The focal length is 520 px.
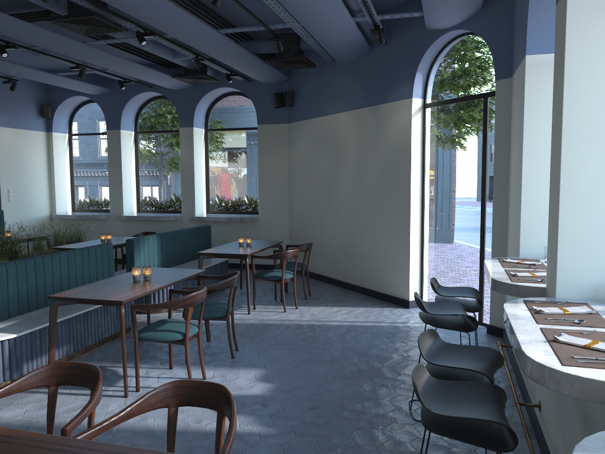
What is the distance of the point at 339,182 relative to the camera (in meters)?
8.08

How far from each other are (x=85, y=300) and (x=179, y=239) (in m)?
3.51

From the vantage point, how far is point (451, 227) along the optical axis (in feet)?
20.9

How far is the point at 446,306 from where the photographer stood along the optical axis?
3802mm

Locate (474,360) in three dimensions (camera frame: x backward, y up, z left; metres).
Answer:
(-2.69, -0.68, -0.88)

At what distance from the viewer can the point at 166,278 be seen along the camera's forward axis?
16.2ft

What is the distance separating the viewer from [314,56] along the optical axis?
8535 mm

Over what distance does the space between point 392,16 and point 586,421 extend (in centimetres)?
484

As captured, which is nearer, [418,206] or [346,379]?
[346,379]

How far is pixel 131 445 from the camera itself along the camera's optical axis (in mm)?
3320

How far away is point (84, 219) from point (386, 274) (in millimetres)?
6428

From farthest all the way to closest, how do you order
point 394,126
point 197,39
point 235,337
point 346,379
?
point 394,126 → point 197,39 → point 235,337 → point 346,379

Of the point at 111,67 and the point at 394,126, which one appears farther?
the point at 111,67

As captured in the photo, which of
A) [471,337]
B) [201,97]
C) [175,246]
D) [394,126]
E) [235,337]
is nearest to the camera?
[235,337]

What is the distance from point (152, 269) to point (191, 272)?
0.48 metres

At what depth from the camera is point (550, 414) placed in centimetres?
303

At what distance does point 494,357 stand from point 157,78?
7.75 metres

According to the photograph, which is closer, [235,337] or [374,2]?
[235,337]

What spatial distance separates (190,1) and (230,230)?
14.9 ft

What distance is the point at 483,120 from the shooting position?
230 inches

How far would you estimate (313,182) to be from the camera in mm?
8771

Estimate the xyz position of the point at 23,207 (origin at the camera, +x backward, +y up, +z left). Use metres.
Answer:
(-10.25, 0.39, 5.45)

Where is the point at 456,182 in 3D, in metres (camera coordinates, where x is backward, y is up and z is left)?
(-6.26, 0.53, -1.84)
